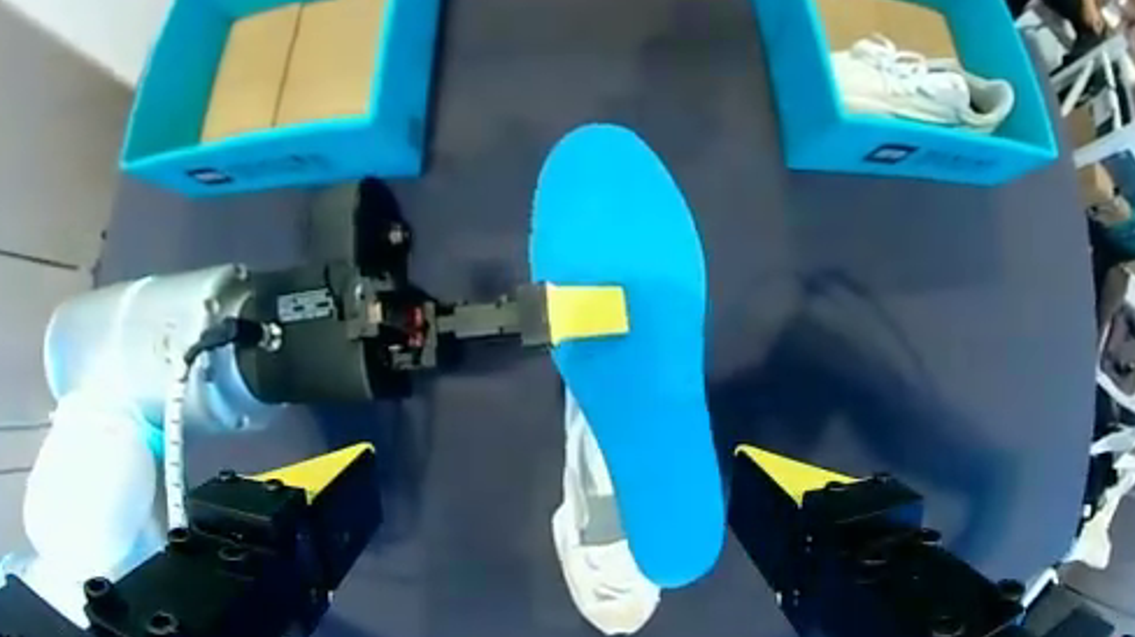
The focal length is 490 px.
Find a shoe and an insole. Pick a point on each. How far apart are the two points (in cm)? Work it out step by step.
Shoe: at (882, 77), depth ≈ 42.4 cm
Insole: at (612, 222), depth ≈ 24.4 cm
Offset in the image plane ≈ 38.8 cm
Depth offset = 42.4 - 24.4 = 18.0 cm
Distance = sqrt(offset in the image plane^2 + depth offset^2) = sqrt(38.8^2 + 18.0^2) = 42.8 cm
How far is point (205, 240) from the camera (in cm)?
53.3
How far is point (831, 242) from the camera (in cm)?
48.8
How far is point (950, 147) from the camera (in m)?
0.385
